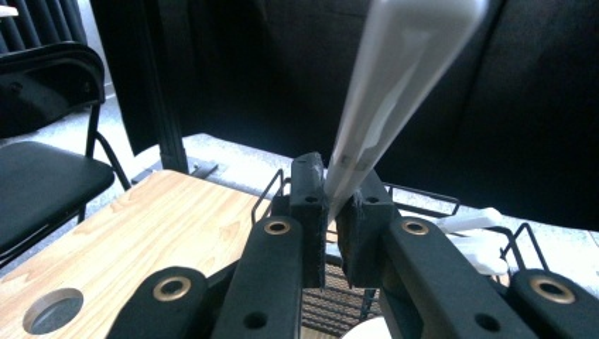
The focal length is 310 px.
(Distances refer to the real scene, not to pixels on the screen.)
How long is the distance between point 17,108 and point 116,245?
0.422m

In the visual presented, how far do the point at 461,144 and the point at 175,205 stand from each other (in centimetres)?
101.9

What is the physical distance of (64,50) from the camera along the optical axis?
0.610 meters

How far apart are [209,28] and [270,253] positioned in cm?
136.7

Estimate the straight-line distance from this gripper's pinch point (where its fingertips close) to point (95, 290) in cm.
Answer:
33.9

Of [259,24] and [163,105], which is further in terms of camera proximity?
[163,105]

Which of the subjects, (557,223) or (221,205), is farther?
(557,223)

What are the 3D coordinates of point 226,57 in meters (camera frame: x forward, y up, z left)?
(1.285, 0.475, 0.306)

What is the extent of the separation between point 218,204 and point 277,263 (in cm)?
41.3

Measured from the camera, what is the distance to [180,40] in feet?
4.139

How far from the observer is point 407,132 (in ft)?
3.783

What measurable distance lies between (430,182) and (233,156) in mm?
1010

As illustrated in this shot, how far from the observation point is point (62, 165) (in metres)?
0.824

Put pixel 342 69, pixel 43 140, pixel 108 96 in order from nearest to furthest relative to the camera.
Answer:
pixel 342 69
pixel 43 140
pixel 108 96

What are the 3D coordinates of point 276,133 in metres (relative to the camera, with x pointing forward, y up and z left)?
(1.392, 0.166, 0.106)

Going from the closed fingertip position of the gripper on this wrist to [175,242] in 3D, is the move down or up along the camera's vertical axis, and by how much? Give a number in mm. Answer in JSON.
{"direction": "down", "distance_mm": 85}

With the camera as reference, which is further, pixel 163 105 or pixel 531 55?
pixel 163 105

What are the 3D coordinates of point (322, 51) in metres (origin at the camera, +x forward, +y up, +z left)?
(1.129, 0.437, -0.085)

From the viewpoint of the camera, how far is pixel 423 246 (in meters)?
0.066

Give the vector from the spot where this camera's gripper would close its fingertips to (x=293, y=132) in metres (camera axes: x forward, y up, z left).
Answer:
(1.241, 0.175, 0.039)

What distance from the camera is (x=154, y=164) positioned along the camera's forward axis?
1.595 metres

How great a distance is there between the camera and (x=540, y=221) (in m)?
1.181

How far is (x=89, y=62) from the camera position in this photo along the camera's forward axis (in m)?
0.677

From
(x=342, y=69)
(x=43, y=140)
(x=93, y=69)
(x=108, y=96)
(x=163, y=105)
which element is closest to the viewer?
(x=93, y=69)

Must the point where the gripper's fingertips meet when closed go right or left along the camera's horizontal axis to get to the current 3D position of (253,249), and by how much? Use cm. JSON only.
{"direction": "left", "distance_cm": 1.9}

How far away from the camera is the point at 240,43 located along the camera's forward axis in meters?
1.228

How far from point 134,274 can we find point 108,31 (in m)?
1.072
